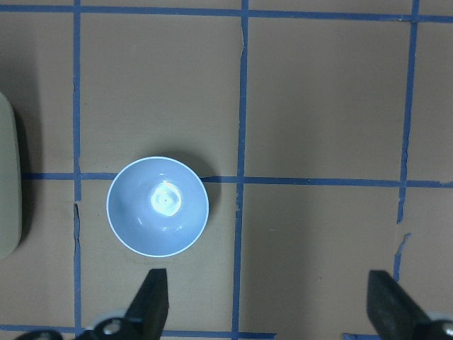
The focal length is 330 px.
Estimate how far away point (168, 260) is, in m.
0.51
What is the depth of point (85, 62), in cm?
48.2
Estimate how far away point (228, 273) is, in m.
0.51
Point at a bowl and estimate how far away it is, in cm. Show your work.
Pixel: (158, 205)
Endpoints: (106, 206), (208, 206)
Size in the image = 208 − 106 = 102 px
True size ≈ 13.7 cm
Depth = focal length × true size / size in the image = 330 × 13.7 / 102 = 44.3 cm
